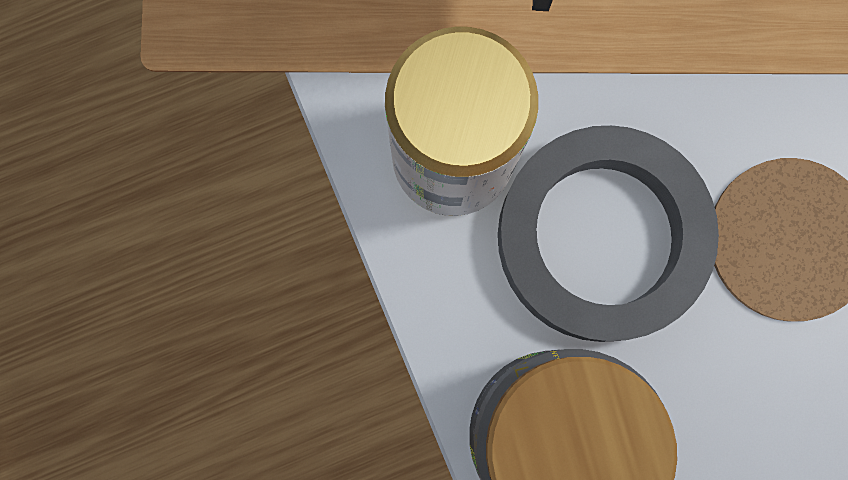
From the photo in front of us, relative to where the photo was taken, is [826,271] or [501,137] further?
[826,271]

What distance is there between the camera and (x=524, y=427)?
0.42 meters

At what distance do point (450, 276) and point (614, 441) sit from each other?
14.3cm

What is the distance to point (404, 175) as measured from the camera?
47.7 cm

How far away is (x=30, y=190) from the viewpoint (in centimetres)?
139.5

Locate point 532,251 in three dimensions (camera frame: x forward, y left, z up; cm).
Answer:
(50.6, -5.6, -0.6)

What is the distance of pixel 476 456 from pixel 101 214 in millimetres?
1069

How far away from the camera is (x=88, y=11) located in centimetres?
142.8

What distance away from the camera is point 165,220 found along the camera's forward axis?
4.563ft

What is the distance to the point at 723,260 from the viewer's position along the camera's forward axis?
20.72 inches

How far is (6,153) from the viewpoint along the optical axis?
140.2 cm

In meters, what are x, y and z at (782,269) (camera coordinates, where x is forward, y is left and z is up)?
(0.526, -0.192, -0.016)

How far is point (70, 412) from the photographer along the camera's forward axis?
1357 millimetres

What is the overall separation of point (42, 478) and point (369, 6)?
1.05 meters

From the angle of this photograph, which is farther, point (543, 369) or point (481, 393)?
point (481, 393)

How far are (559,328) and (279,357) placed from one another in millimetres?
910

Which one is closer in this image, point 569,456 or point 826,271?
point 569,456
